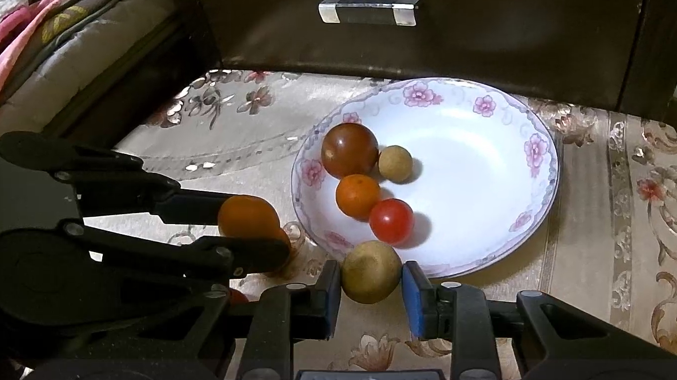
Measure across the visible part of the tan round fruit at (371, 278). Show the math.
Real size ≈ 2.4 cm
Edge pixels: (371, 240), (371, 304)
Size in the image = 304 - 240 = 64 px
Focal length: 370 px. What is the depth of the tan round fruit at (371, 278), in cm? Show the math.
Distance from the camera = focal length * real size / size in the image = 370 * 2.4 / 64 = 13.9 cm
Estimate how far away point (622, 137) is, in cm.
26.0
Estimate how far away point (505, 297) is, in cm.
20.3
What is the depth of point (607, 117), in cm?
26.8
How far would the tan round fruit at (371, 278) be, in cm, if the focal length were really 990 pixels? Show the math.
Distance from the camera = focal length * real size / size in the image = 990 * 2.4 / 64 = 37.1 cm
